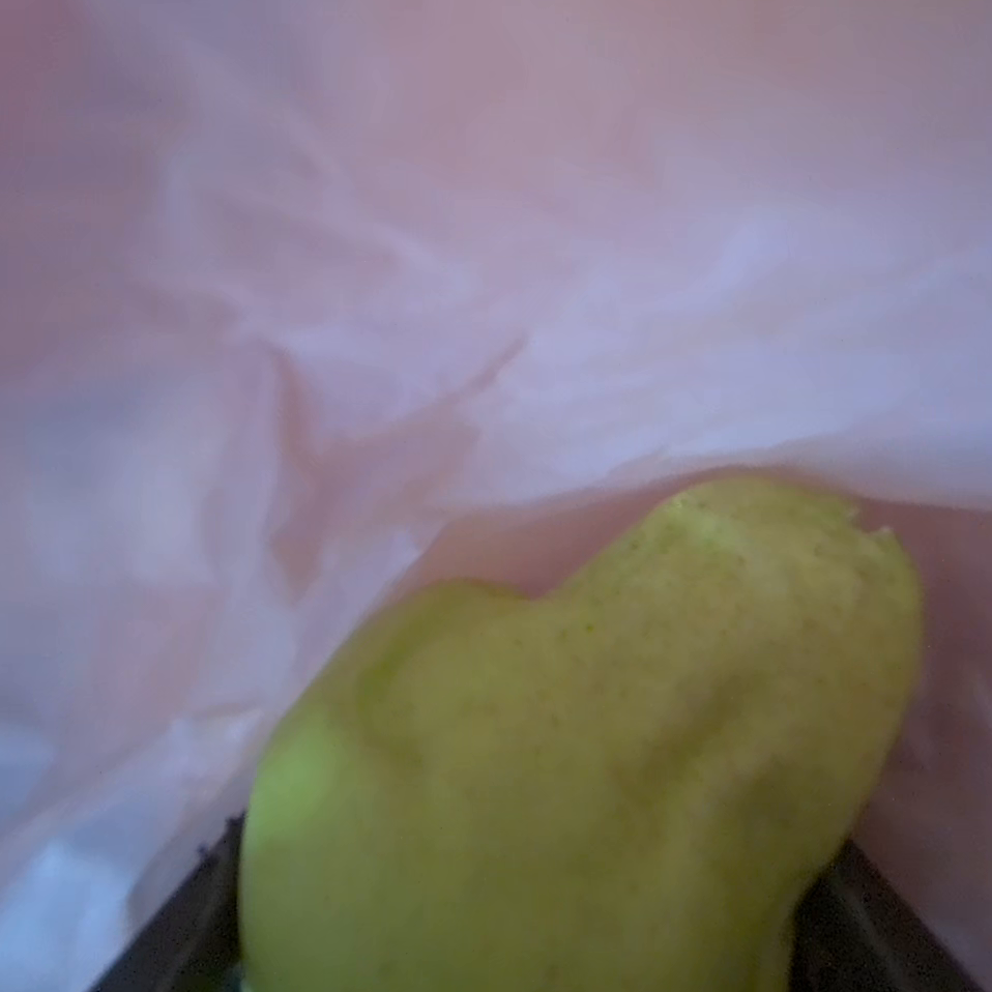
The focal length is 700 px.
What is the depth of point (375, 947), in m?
0.065
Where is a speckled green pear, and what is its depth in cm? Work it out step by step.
Position in the image: (581, 738)
Endpoints: (258, 769), (880, 769)
Apparent span = 880 - 258 = 622 px
Actual span ≈ 6.5 cm
Distance = focal length · actual span / apparent span = 700 · 6.5 / 622 = 7.3 cm
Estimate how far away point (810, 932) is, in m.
0.071
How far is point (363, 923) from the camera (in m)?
0.065
